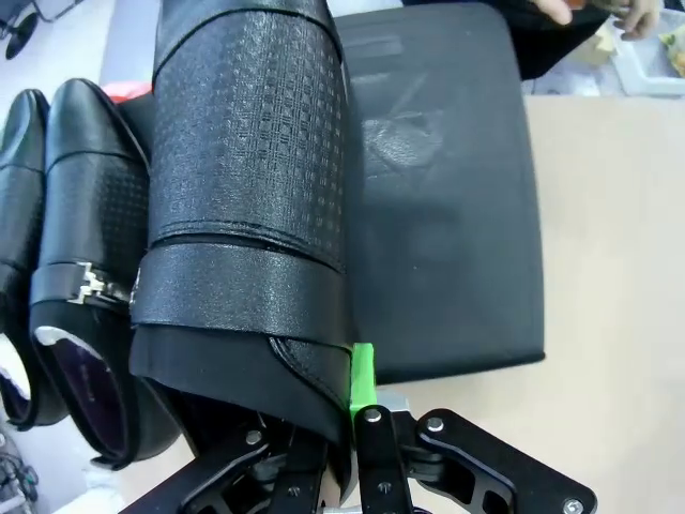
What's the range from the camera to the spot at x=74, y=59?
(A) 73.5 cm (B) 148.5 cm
(B) 148.5 cm
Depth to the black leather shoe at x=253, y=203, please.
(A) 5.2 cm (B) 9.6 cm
(B) 9.6 cm
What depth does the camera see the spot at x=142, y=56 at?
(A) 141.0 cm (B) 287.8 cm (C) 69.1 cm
(A) 141.0 cm
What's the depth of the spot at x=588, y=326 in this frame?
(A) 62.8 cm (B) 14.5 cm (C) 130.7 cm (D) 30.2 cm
(D) 30.2 cm
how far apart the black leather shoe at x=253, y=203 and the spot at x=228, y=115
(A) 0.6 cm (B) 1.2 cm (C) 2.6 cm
(C) 2.6 cm
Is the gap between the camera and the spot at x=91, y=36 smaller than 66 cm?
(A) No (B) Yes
(A) No
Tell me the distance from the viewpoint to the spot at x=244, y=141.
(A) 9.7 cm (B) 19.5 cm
(A) 9.7 cm
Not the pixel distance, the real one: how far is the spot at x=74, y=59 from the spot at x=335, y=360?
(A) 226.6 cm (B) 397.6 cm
(A) 226.6 cm
